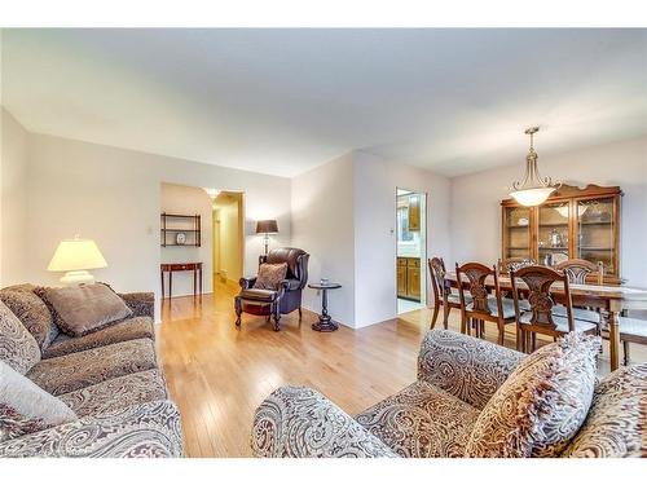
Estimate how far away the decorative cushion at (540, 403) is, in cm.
61.0
